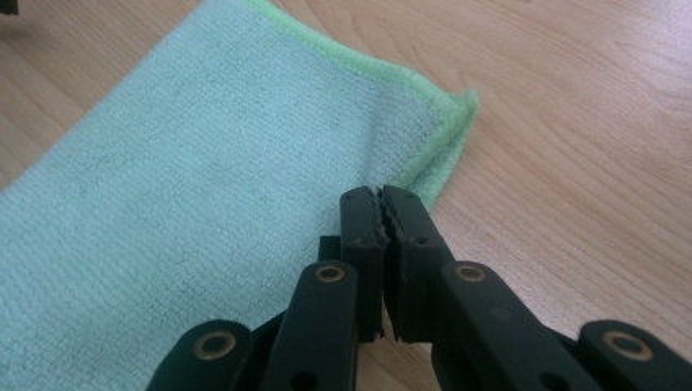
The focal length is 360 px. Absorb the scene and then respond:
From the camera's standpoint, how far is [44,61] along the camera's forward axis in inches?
6.15

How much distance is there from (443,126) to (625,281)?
72 mm

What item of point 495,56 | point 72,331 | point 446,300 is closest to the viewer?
point 446,300

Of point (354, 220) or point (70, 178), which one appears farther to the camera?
point (70, 178)

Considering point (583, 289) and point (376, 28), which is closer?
point (583, 289)

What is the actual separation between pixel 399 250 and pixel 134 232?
7.2 cm

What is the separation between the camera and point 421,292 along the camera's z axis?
0.07 metres

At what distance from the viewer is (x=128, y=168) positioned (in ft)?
0.34

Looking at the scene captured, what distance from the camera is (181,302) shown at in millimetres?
89

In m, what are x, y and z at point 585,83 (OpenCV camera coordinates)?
(0.090, -0.042, 0.132)

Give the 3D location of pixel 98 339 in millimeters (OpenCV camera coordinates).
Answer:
(-60, 35, 86)

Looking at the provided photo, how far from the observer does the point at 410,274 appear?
2.83 inches

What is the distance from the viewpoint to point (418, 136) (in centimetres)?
10.4

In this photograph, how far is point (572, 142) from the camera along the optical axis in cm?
12.3

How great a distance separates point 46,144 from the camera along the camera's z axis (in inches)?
5.49

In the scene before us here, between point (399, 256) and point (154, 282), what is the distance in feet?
0.21

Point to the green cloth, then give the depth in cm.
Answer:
(203, 188), 9.9 cm

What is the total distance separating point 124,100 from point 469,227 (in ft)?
0.41
